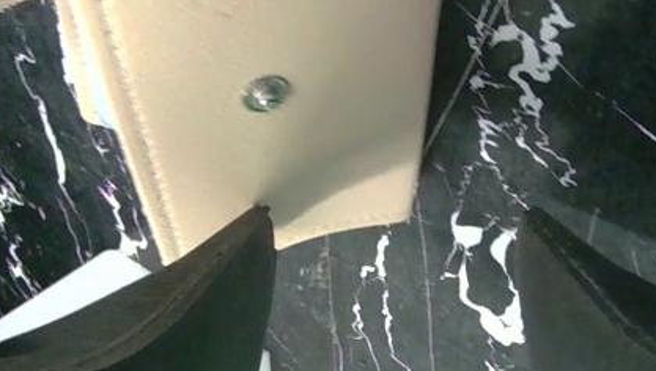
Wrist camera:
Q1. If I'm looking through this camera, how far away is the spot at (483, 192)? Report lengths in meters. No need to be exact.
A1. Estimated at 0.17 m.

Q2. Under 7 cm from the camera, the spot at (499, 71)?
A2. No.

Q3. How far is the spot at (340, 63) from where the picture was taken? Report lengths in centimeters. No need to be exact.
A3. The spot at (340, 63) sits about 14 cm away.

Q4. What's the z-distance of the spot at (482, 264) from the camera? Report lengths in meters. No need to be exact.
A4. The camera is 0.18 m from the spot at (482, 264).

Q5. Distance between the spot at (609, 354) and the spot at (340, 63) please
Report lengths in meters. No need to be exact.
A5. Best guess: 0.08 m.

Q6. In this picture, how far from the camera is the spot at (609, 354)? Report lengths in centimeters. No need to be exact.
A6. Its depth is about 8 cm.

